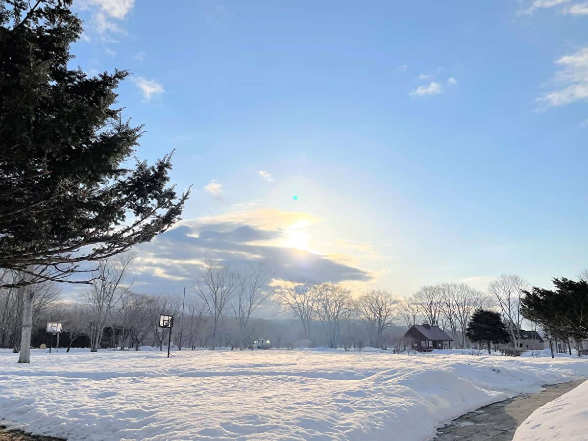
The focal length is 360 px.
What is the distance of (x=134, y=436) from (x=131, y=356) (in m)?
23.7

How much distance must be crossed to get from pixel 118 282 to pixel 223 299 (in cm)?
1809

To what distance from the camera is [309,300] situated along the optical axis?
74.6 m

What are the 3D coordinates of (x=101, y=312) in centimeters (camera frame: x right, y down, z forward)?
(-2161, 1032, 4028)

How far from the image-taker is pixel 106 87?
5.81m

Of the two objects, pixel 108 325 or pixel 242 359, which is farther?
pixel 108 325

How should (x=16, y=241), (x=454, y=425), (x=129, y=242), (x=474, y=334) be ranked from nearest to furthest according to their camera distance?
(x=16, y=241)
(x=129, y=242)
(x=454, y=425)
(x=474, y=334)

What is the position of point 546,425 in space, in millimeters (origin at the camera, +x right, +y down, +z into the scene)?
(3947, 3204, 5602)

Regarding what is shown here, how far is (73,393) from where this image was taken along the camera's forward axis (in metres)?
10.4

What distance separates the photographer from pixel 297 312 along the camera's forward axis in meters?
74.2

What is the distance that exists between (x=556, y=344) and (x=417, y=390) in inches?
2126

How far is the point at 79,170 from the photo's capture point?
5.41m

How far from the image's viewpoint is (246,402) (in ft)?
29.5

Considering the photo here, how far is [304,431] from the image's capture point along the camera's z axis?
664 cm

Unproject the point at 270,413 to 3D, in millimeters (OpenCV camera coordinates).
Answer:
(-499, 4145, 7688)

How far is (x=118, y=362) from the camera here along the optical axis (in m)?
20.1

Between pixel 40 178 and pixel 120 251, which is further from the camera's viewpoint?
pixel 120 251

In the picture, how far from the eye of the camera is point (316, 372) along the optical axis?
15672mm

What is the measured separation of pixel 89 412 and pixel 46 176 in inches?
237

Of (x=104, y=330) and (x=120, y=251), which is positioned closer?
(x=120, y=251)

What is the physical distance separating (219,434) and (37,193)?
5.04 meters

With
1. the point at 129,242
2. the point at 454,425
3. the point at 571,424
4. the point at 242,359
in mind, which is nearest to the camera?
the point at 571,424

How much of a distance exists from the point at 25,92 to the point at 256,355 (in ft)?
105
